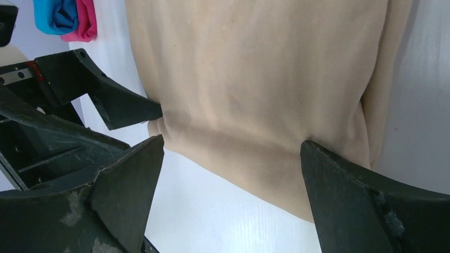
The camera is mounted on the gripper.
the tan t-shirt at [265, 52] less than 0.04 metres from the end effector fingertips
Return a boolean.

false

